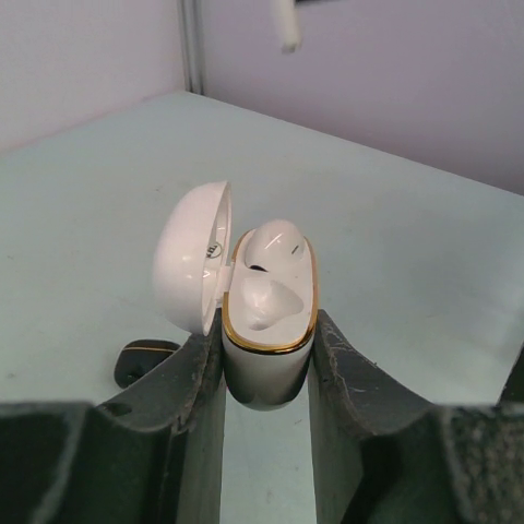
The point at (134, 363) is 2 cm above the table.
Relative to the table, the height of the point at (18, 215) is 0 cm.
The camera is 31 cm above the table.
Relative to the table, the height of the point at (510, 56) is 15 cm.
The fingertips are 20 cm off the table.
